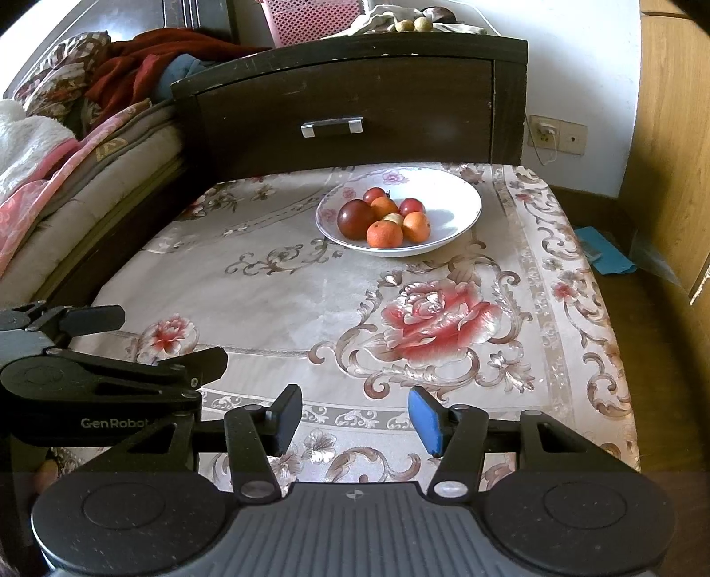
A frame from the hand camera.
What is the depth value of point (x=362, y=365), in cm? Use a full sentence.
Point (x=362, y=365) appears at a camera distance of 23.7 cm.
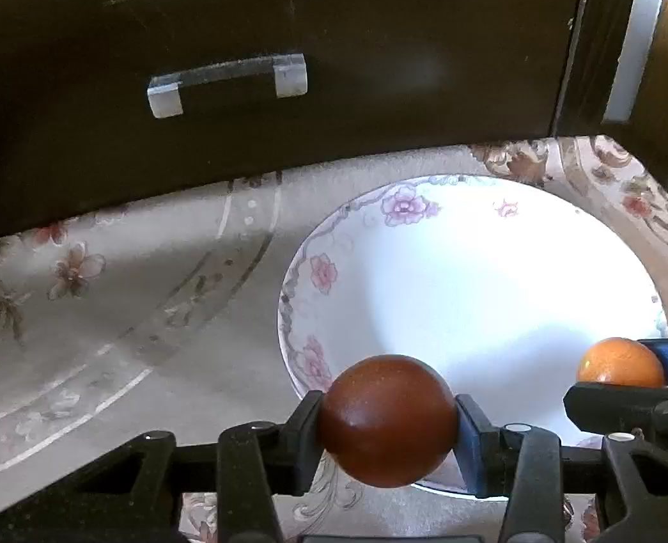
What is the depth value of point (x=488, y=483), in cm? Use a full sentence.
Point (x=488, y=483) appears at a camera distance of 9.4 cm.
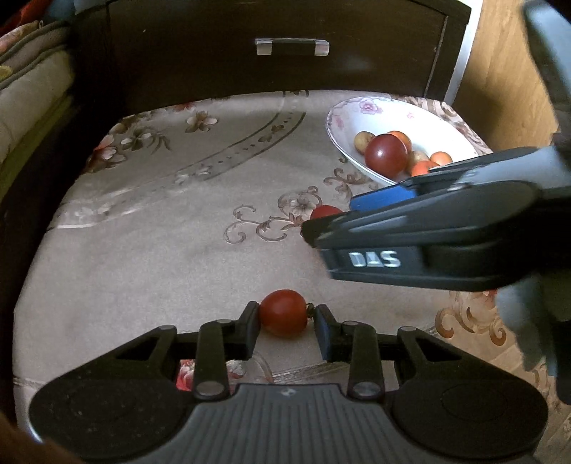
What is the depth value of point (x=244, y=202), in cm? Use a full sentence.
Point (x=244, y=202) appears at a camera distance of 20.8 cm.
